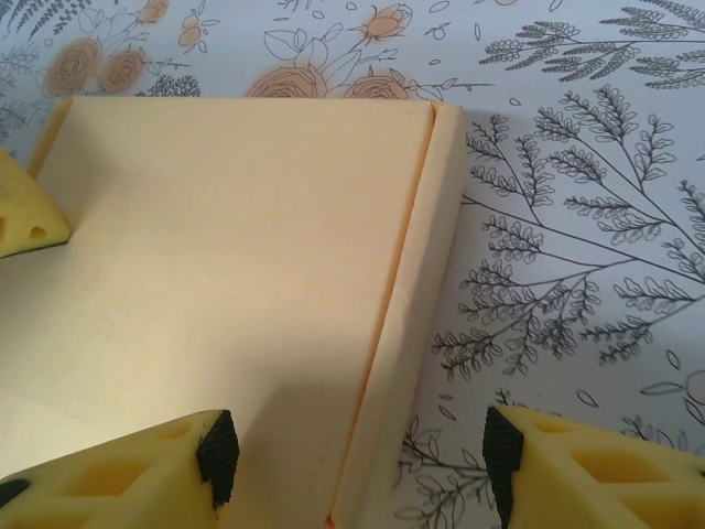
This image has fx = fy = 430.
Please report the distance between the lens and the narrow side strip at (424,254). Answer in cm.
9.9
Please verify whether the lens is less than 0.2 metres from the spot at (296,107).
yes
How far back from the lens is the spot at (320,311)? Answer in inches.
3.9
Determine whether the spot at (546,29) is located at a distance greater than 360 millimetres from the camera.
no
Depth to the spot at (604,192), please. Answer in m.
0.130
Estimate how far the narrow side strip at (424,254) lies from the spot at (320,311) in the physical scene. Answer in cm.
2.7
